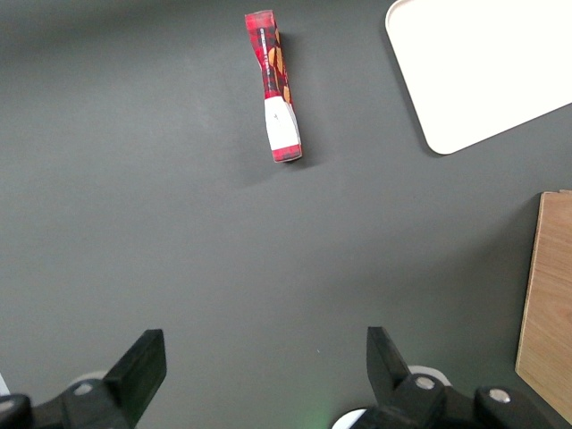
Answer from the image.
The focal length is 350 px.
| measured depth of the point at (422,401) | 3.7 inches |
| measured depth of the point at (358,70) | 23.1 inches |
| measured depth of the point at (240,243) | 24.9 inches |
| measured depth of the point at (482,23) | 22.3 inches |
